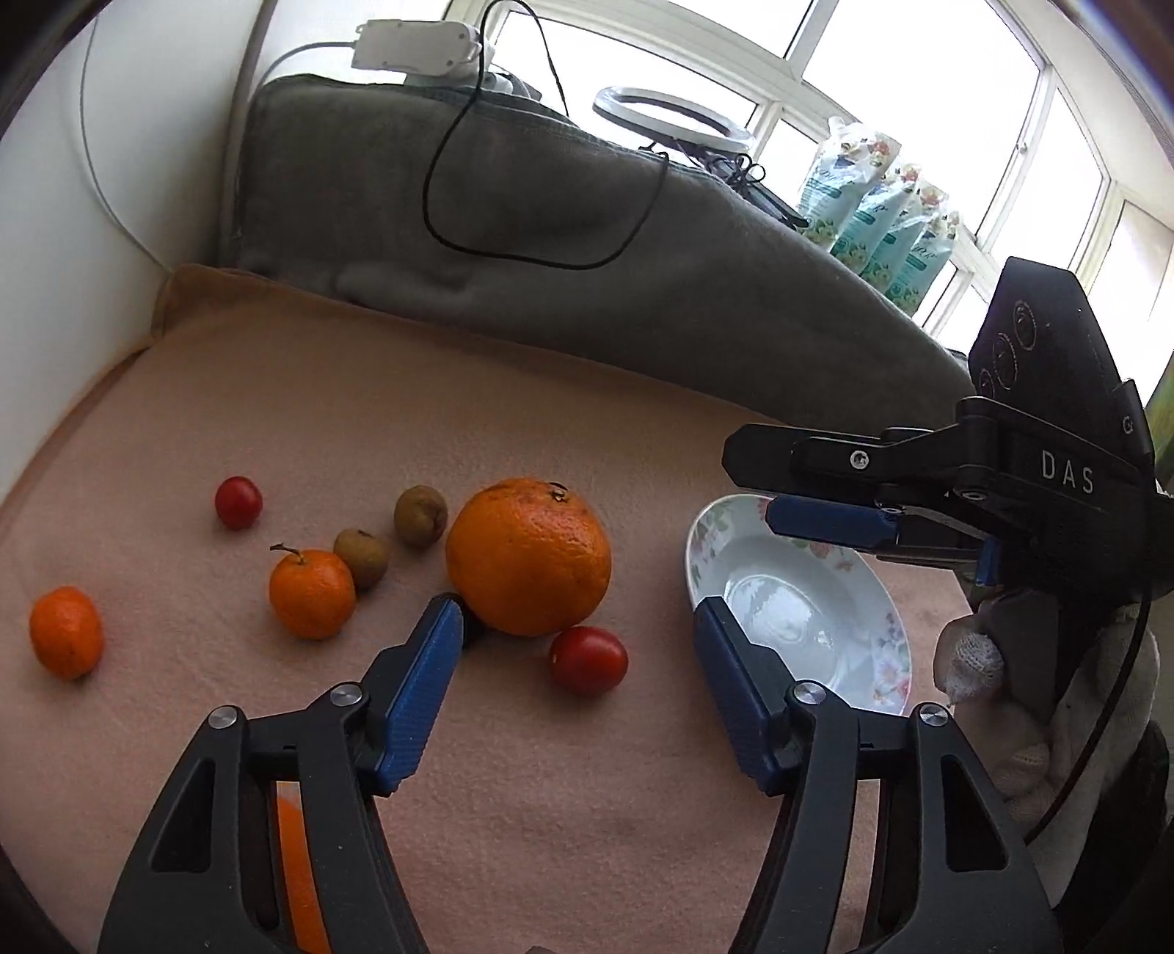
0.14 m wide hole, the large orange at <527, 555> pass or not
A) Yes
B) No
A
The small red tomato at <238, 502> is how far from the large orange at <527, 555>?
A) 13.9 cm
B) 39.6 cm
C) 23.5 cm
A
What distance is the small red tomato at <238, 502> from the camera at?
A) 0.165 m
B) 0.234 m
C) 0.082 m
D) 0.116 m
A
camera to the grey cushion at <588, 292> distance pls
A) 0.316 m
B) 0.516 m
A
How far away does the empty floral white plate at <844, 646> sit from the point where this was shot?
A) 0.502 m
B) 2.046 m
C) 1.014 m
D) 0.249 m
D
